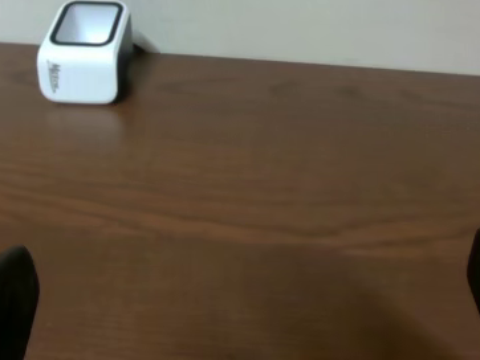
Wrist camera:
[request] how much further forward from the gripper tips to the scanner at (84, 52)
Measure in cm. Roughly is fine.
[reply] 37
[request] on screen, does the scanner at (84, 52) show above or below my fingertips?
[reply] above
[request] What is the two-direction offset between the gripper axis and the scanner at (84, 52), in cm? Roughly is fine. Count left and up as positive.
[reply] (17, -5)
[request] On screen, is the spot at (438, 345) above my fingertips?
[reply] no
